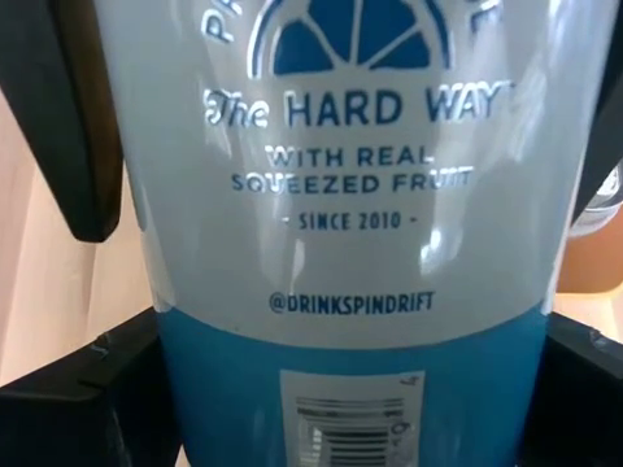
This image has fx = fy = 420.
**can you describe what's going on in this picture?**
a white and blue spindrift can fills most of the view, with its printed text and part of a barcode facing the camera. black gripper parts show on both sides of it. behind it there's a light, wood-toned surface and part of an orange-brown object with something shiny by the right edge.

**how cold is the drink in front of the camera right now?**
i can't tell its temperature from a photo.

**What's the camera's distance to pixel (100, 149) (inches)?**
2.4

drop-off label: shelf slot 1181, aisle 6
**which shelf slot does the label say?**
slot 1181

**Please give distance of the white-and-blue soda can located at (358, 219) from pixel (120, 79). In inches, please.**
1.4

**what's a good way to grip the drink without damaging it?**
hold it upright around the middle with gentle, even pressure so the thin sides don't dent.

